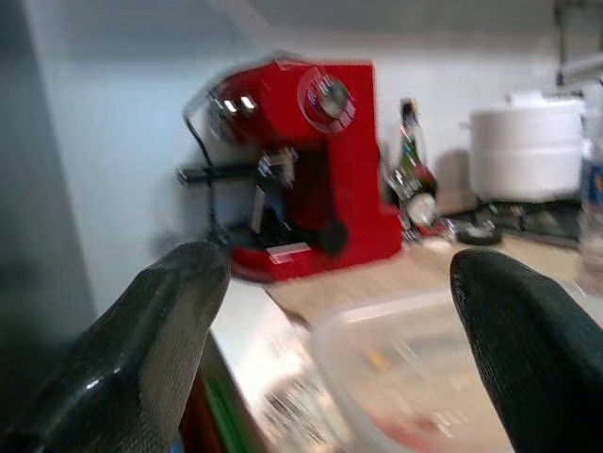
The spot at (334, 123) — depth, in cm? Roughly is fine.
52 centimeters
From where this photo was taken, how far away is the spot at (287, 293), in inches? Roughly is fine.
19 inches
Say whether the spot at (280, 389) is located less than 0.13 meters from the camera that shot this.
no
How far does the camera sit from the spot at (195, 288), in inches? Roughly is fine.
3 inches
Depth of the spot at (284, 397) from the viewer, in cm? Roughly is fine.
27 centimeters
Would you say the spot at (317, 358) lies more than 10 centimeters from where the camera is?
yes
